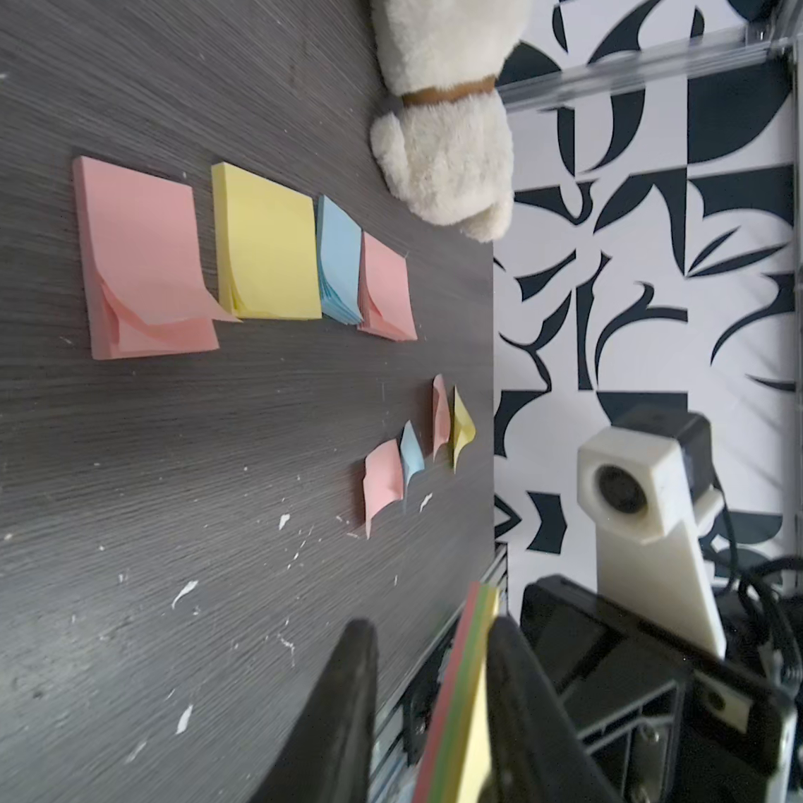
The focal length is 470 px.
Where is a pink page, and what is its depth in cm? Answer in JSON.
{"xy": [153, 305], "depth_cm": 19.9}
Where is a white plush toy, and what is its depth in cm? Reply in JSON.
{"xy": [449, 20], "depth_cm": 35.4}
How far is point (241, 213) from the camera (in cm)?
25.8
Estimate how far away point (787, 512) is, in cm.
68.5
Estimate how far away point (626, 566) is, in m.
0.194
